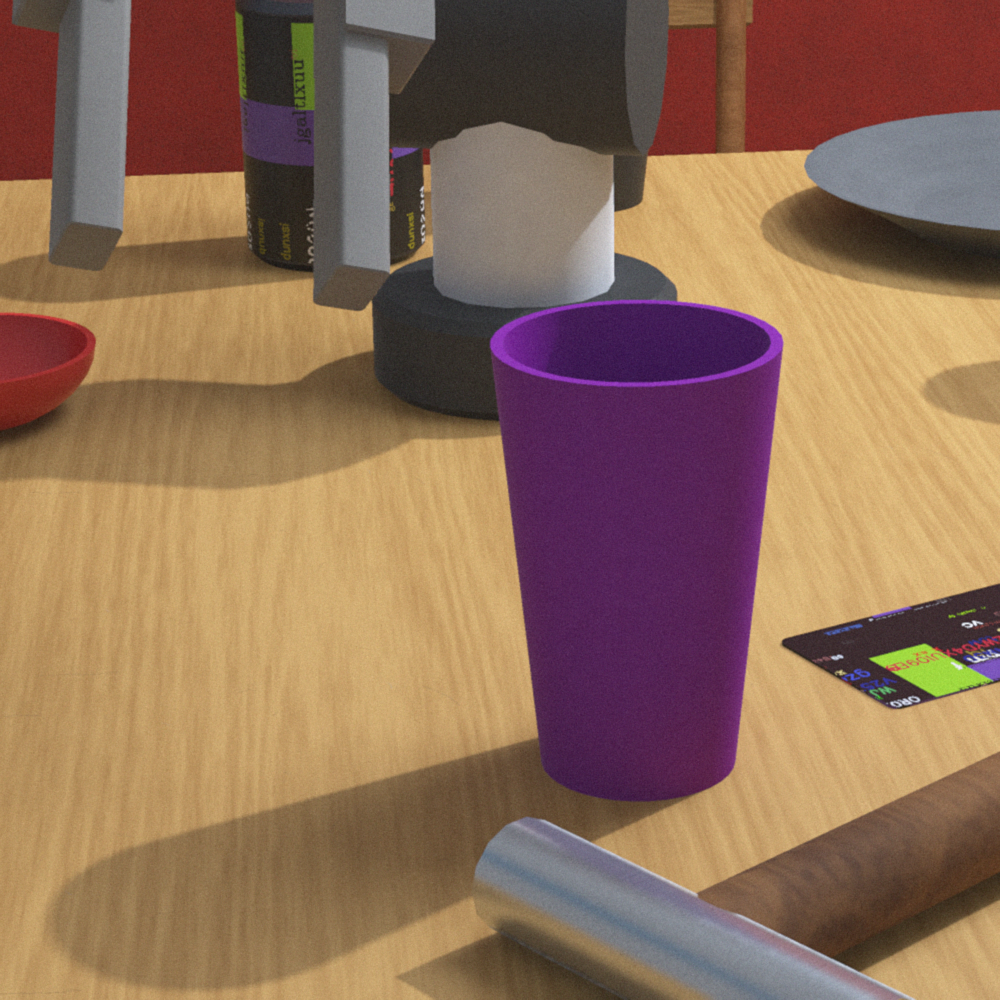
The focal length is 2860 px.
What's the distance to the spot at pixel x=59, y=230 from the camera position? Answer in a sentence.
From the viewpoint of this photo, the spot at pixel x=59, y=230 is 67.3 cm away.
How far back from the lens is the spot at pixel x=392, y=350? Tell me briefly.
The depth of the spot at pixel x=392, y=350 is 99.7 cm.
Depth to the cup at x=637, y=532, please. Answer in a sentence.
Along the camera's viewing axis, the cup at x=637, y=532 is 67.4 cm out.
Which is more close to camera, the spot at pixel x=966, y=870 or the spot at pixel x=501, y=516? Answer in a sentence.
Between the spot at pixel x=966, y=870 and the spot at pixel x=501, y=516, the lens is nearest to the spot at pixel x=966, y=870.
